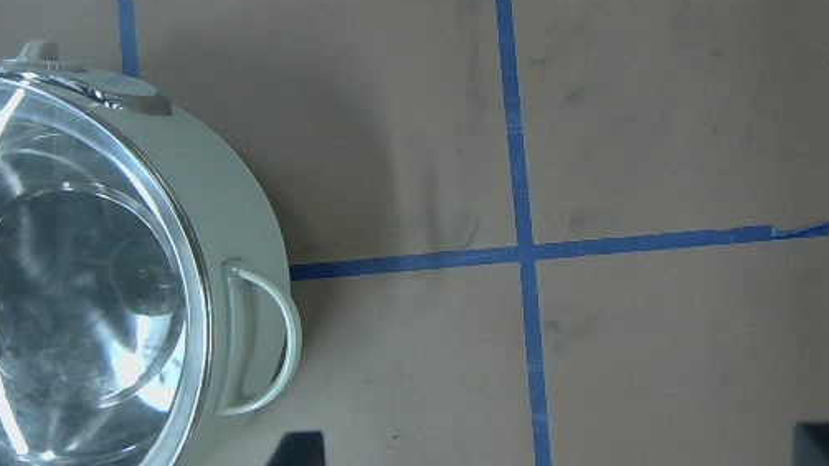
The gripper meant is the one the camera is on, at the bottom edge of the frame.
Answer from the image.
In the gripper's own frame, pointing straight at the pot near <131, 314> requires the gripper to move down.
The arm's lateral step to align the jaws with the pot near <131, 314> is 8.9 in to the left.
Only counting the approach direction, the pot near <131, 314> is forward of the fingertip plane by 11.2 in.
